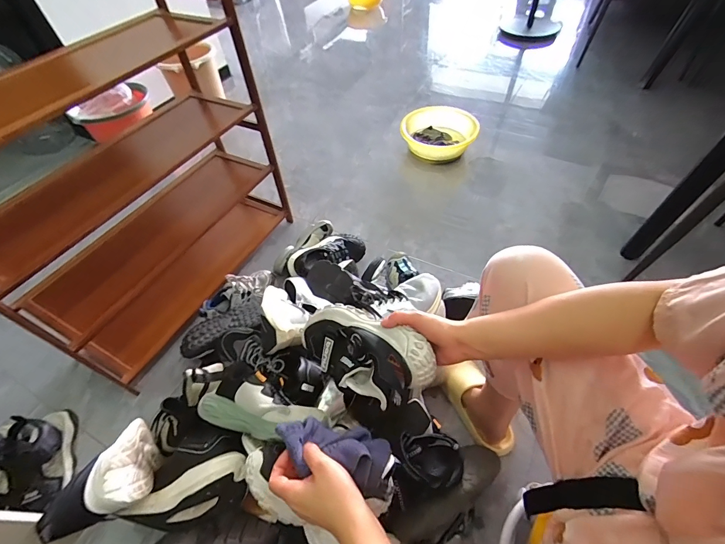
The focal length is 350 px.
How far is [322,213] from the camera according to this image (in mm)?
1184

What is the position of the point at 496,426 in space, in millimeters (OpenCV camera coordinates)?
(256, 296, 672)

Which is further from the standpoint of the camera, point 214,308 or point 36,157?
point 36,157

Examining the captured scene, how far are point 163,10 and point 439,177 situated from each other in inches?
36.54

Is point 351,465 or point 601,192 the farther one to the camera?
point 601,192

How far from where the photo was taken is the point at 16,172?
1.442 meters

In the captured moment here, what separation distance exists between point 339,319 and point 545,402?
301 millimetres

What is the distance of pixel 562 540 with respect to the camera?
39.0cm

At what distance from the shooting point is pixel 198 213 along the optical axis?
1.051 meters

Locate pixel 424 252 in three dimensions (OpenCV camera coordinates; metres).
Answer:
(0.190, -0.061, 1.083)

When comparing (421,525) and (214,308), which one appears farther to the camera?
(214,308)

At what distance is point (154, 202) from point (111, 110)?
504 millimetres

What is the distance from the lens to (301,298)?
0.789m

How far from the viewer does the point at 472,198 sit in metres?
1.220

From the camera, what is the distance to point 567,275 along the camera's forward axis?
17.94 inches

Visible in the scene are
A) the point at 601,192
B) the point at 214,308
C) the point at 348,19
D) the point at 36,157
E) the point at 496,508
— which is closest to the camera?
the point at 496,508

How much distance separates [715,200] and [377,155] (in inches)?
38.29

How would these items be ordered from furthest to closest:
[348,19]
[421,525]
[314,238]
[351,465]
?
[348,19], [314,238], [421,525], [351,465]

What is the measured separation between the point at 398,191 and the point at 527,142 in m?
0.610

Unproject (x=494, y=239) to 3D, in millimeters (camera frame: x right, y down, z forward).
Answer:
(415, -102, 1097)

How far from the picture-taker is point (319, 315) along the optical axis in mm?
550

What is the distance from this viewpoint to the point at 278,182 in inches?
41.57

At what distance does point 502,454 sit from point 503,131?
1.211 meters
